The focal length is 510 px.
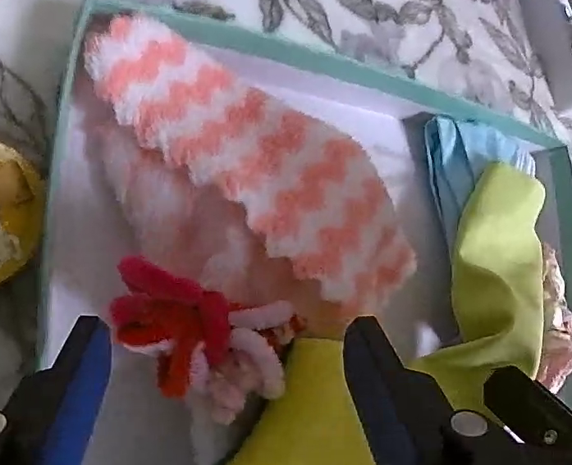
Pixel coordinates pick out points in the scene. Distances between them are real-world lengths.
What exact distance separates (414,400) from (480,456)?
1.9cm

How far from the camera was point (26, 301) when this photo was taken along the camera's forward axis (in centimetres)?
15.0

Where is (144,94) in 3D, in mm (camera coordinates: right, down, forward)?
(-46, -45, 155)

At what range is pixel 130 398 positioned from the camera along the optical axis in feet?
0.529

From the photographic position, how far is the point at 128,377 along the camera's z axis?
0.532ft

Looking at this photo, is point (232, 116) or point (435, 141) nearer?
point (232, 116)

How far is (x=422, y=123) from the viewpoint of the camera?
0.834 ft

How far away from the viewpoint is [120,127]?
158 millimetres

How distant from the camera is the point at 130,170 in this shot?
158 mm

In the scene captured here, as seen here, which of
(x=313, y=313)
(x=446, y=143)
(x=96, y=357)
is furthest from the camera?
(x=446, y=143)

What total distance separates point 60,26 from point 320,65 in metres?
0.107

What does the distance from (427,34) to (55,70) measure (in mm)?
217

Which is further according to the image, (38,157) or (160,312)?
(38,157)

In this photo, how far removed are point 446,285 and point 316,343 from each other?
0.120 metres

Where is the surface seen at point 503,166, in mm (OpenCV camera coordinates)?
(109, -31, 233)

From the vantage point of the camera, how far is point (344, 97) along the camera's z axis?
0.744 feet

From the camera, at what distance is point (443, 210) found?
0.240 meters
